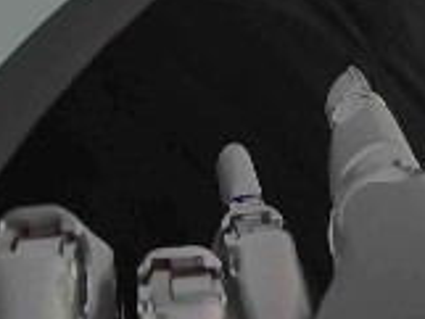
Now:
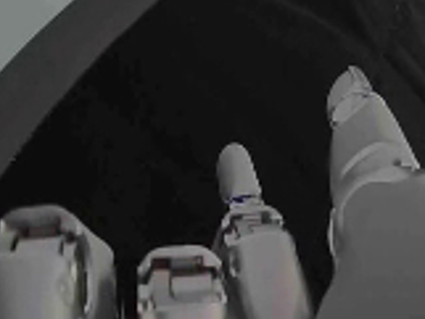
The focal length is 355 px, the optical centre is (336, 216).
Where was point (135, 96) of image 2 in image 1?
[133, 95]
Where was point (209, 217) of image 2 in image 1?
[208, 216]
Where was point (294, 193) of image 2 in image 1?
[293, 193]
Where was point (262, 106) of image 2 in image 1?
[260, 106]
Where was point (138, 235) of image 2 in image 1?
[137, 234]
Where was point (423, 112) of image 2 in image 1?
[421, 112]
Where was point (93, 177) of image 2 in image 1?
[90, 177]
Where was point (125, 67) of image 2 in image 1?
[122, 66]
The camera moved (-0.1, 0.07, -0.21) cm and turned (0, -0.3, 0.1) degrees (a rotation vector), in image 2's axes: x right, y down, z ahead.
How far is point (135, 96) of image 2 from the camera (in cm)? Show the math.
Match in image 1: (133, 95)
Lens distortion: too large to triangulate
Depth ≈ 50.3 cm
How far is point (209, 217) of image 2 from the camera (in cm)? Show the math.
Match in image 1: (208, 216)
Lens distortion: too large to triangulate
Depth ≈ 51.8 cm
